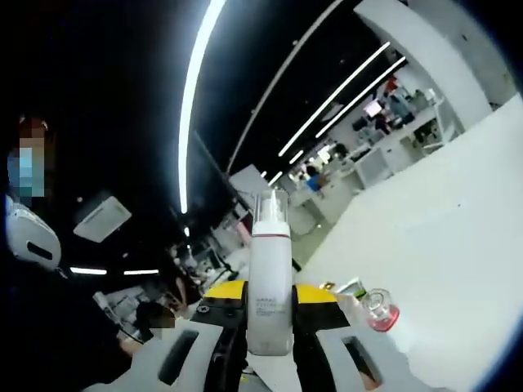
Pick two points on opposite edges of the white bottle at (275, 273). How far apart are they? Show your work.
Real span ~ 2.7 cm
Opposite edges: (249, 273), (292, 273)
Span in pixels = 292 - 249 = 43 px
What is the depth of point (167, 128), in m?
1.94
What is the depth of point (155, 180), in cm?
261.2
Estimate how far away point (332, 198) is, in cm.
286.7
